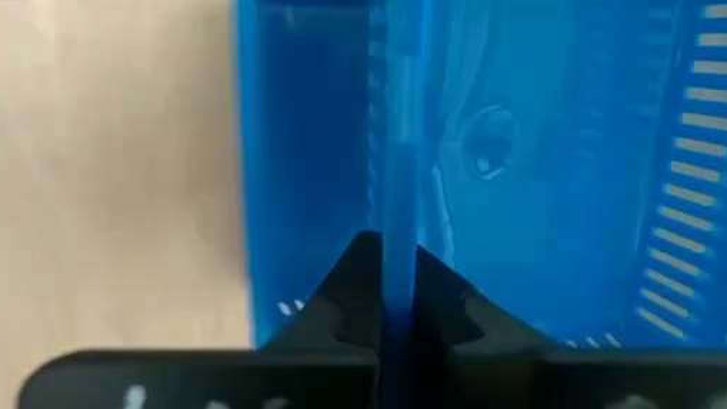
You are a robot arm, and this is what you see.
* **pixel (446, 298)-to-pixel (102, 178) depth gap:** 9.1 cm
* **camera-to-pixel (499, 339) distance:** 6.5 cm
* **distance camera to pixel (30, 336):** 16.4 cm
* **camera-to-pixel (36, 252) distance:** 16.1 cm
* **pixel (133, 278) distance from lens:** 17.8 cm
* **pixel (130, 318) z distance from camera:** 18.0 cm
